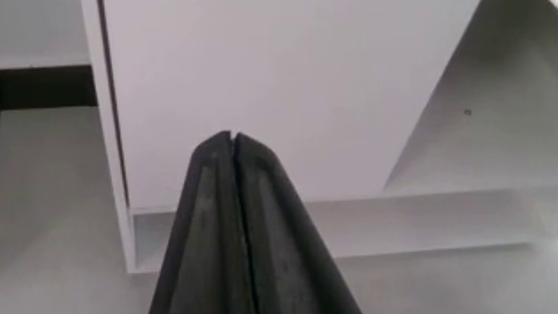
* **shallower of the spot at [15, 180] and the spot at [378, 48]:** the spot at [378, 48]
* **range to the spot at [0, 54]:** 23.2 inches
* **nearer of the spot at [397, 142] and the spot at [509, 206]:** the spot at [397, 142]
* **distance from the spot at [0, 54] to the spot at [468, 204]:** 20.6 inches
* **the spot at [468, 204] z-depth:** 25.2 inches
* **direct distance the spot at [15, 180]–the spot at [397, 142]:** 15.7 inches
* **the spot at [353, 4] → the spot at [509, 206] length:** 15.1 inches
